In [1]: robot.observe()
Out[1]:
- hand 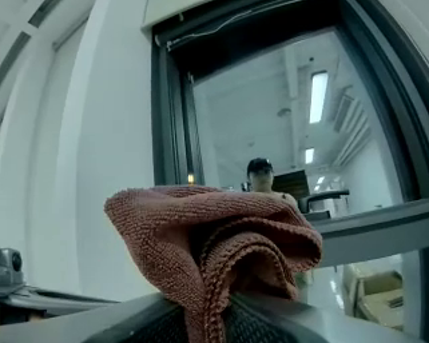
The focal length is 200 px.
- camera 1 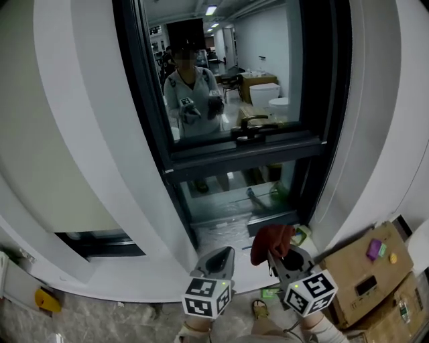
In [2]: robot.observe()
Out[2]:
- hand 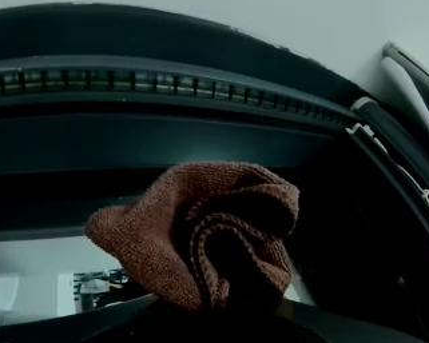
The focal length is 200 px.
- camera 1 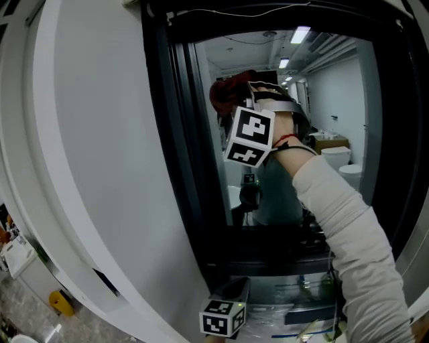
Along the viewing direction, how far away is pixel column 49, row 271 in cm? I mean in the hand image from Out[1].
Approximately 62.5 centimeters
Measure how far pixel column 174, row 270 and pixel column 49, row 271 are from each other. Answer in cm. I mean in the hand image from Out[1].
Approximately 92.7 centimeters
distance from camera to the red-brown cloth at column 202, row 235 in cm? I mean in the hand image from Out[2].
Approximately 8.3 centimeters
